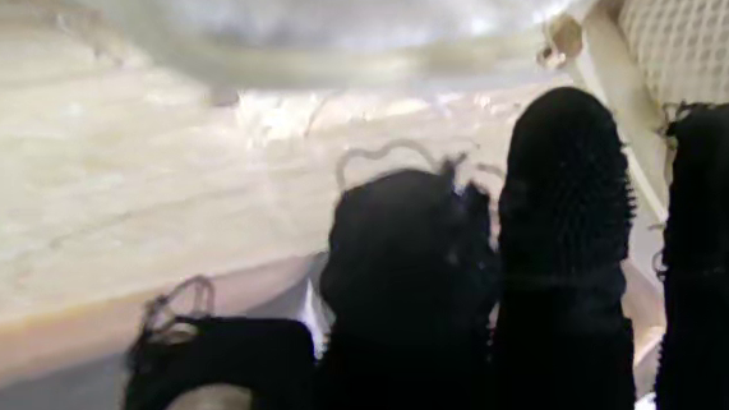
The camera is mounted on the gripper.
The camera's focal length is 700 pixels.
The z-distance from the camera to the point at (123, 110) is 8 inches.
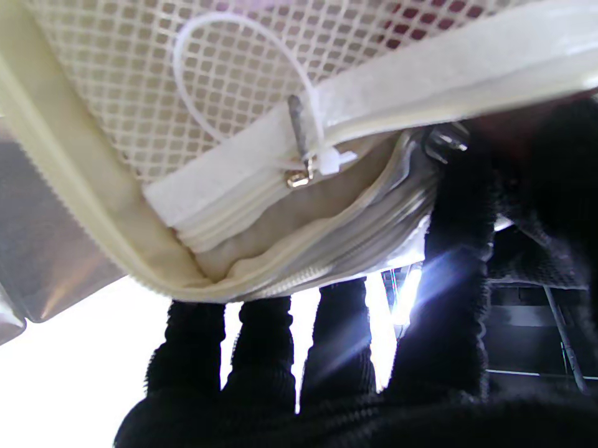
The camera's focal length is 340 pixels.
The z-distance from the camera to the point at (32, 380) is 14 inches.
